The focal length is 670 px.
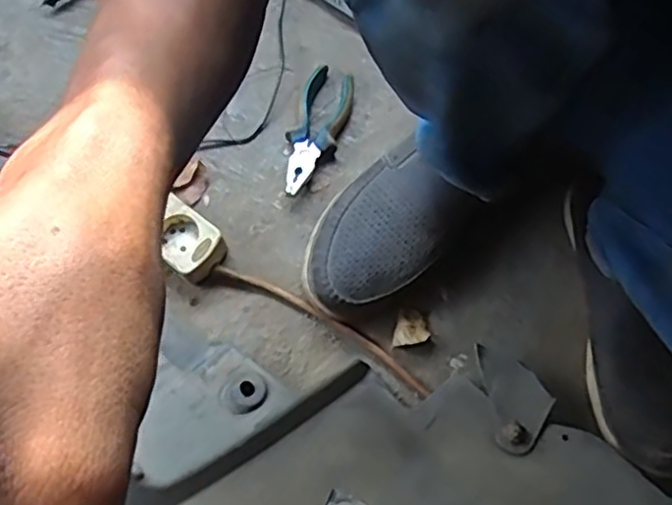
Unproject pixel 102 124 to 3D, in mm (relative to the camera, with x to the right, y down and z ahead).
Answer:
(-65, -36, 186)

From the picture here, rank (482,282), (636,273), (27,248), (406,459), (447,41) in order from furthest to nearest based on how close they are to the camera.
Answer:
(482,282)
(406,459)
(636,273)
(447,41)
(27,248)

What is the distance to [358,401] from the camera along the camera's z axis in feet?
2.03

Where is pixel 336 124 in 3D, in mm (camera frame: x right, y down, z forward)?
(1, -133, 692)

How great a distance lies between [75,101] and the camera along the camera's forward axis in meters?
0.20

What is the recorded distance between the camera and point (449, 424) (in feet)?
1.97

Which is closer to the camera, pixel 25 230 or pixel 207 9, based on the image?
pixel 25 230

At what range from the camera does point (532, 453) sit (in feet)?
1.92

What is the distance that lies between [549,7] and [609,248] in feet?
1.16

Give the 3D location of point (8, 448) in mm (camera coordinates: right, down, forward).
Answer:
(-65, 39, 132)

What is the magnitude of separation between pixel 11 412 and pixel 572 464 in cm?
53.7

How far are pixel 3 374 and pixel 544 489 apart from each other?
1.733ft

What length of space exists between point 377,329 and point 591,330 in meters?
0.20

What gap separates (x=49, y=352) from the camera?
0.14 m

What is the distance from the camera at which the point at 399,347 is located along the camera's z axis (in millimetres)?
629

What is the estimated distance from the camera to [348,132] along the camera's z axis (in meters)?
0.70

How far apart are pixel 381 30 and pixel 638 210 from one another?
315 mm

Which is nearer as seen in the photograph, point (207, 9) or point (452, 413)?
point (207, 9)

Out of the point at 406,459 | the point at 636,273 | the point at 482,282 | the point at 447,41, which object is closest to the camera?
the point at 447,41

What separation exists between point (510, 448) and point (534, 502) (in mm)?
46

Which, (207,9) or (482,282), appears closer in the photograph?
(207,9)

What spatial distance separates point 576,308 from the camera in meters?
0.65

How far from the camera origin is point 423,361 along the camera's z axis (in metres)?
0.64
